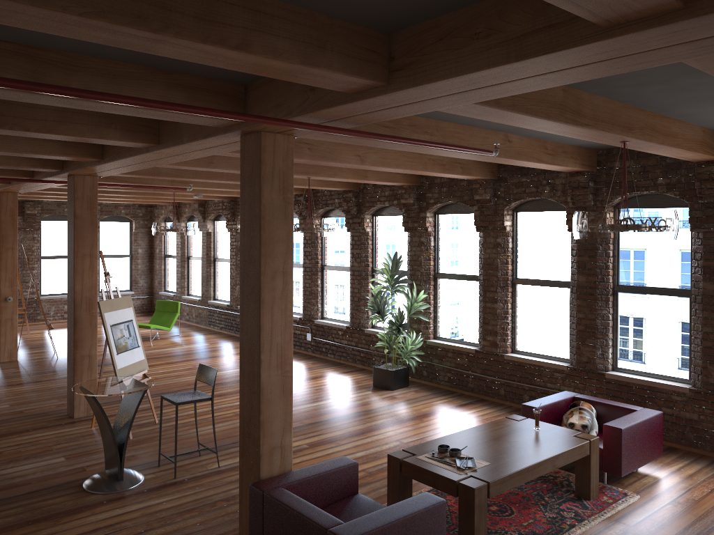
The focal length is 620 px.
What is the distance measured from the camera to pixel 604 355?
296 inches

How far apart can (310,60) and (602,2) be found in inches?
52.2

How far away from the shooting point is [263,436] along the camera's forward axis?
4452 millimetres

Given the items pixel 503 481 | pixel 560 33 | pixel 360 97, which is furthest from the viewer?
pixel 503 481

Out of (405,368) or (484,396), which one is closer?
(484,396)

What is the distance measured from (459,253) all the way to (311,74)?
675cm

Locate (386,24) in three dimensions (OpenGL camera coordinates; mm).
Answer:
(147, 1069, -3068)

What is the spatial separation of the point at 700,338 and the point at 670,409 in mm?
883

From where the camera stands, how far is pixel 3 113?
183 inches

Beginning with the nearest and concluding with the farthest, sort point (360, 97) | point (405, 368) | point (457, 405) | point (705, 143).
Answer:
point (360, 97)
point (705, 143)
point (457, 405)
point (405, 368)

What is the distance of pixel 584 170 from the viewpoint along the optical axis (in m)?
7.37

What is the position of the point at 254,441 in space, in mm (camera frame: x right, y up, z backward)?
(-747, -1470, -4483)

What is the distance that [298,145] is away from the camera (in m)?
6.42

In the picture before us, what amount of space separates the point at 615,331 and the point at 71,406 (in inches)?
270

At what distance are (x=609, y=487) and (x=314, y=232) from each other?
175 inches

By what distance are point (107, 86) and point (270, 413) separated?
2484 mm

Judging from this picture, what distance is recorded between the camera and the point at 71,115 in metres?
4.97

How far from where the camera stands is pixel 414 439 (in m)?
7.07

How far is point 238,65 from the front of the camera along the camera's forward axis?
2.87 m

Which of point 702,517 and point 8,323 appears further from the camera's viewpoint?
point 8,323

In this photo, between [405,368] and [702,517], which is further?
[405,368]

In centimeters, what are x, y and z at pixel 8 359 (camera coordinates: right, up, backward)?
(-633, -219, -1120)

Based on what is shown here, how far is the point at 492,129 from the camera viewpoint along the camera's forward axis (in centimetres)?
614
